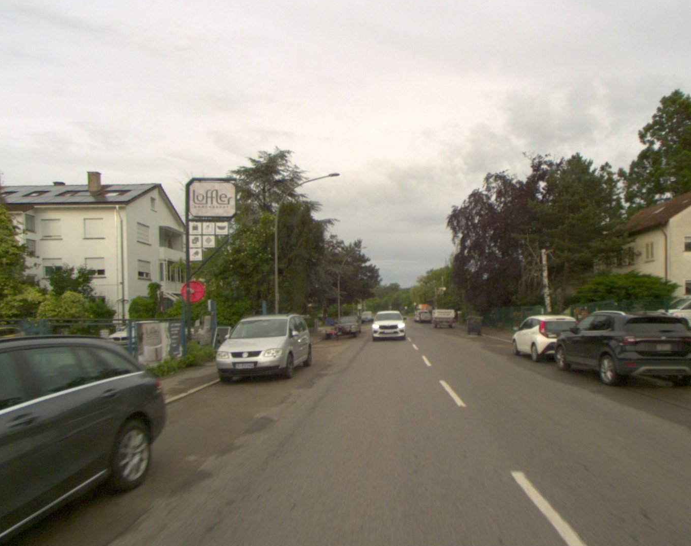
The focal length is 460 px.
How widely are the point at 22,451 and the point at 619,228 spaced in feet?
118

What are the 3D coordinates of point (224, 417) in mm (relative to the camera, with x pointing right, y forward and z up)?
(-2020, 8010, -2485)

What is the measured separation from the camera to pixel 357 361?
52.0 ft

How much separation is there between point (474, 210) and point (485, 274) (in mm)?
5765

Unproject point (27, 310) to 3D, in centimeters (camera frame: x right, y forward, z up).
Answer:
(-1951, 3116, -252)

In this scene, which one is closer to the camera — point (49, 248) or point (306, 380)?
point (306, 380)

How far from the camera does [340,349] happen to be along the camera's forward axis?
2122 centimetres

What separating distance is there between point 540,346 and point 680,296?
20263mm

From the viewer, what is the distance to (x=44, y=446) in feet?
11.0

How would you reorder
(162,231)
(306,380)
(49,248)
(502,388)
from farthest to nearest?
1. (162,231)
2. (49,248)
3. (306,380)
4. (502,388)

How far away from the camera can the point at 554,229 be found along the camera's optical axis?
35109 millimetres

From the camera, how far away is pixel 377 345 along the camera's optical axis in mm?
22453

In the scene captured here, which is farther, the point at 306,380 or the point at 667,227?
the point at 667,227

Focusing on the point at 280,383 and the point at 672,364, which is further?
the point at 280,383

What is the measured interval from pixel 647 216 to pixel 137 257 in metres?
38.6

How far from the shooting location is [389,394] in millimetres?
9110

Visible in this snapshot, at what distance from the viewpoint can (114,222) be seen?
35409mm

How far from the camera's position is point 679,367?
8.33 m

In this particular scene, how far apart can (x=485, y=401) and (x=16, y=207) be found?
37441 millimetres

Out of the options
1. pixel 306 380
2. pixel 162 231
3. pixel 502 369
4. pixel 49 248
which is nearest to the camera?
pixel 306 380

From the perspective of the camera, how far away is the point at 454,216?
128 feet

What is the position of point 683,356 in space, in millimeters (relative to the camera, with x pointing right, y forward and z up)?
(6785, 8497, -1652)

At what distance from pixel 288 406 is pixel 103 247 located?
104ft
